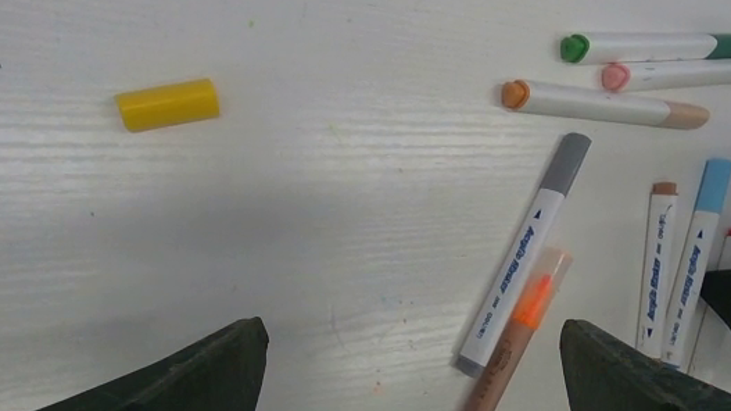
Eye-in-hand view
> Does the end effector have to travel left to line up with the grey-capped pen at pixel x=526, y=253?
no
> Does the end effector have to travel left to line up with the loose yellow cap at pixel x=168, y=104?
yes
> Does the end effector have to travel left to line up with the orange pen at pixel x=502, y=361?
no
> Measured only along the gripper's pointing direction, how far away from the fingertips is the grey-capped pen at pixel x=526, y=253?
79 millimeters
